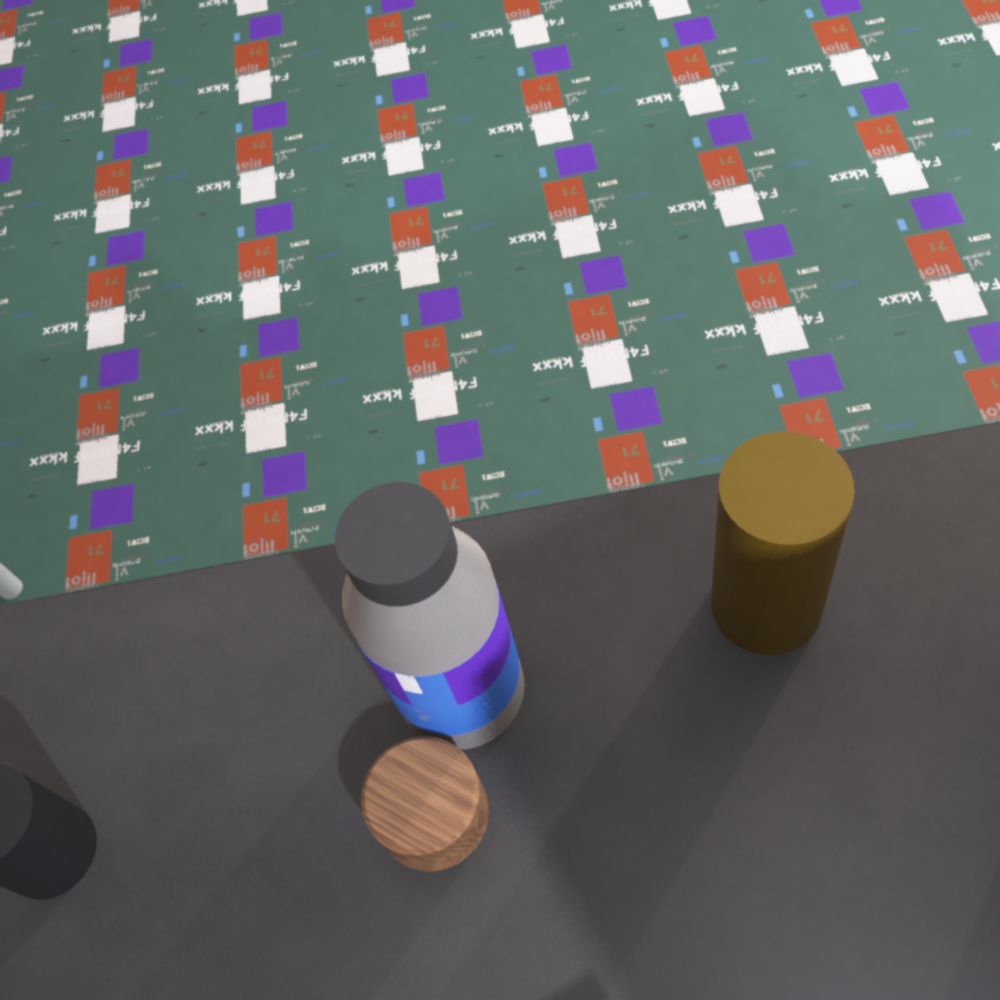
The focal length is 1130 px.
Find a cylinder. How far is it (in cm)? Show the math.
Location: (425, 803)
Edges: (394, 744), (454, 864)
Span in pixels = sqrt((454 - 394)^2 + (864 - 744)^2) = 134 px
True span: about 4.1 cm
Distance = focal length * true span / span in pixels = 1130 * 4.1 / 134 = 34.6 cm
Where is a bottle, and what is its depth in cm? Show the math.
Location: (428, 615)
Edges: (356, 639), (498, 592)
Span in pixels = sqrt((498 - 356)^2 + (639 - 592)^2) = 150 px
True span: about 4.1 cm
Distance = focal length * true span / span in pixels = 1130 * 4.1 / 150 = 30.9 cm
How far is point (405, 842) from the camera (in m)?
0.336
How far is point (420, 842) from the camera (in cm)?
33.6
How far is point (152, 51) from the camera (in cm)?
189.0
